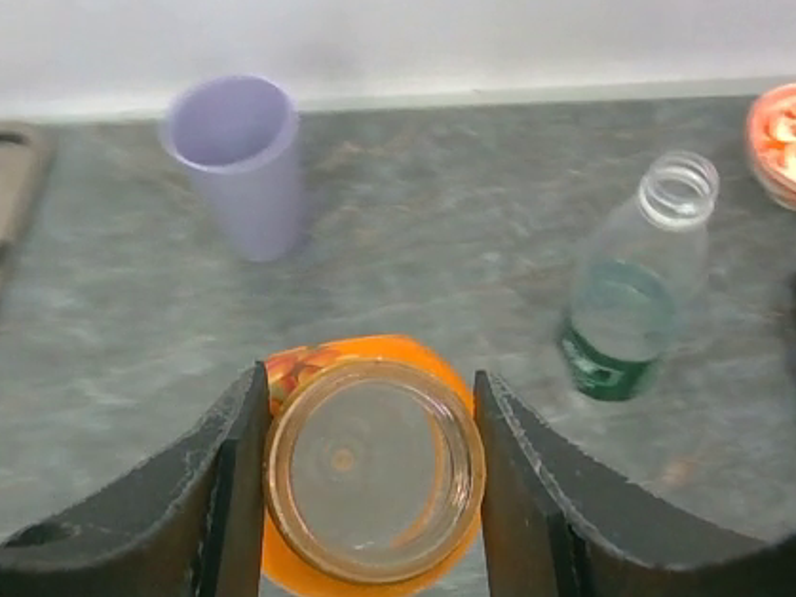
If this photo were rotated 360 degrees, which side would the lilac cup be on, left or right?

left

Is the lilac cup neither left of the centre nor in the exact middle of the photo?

no

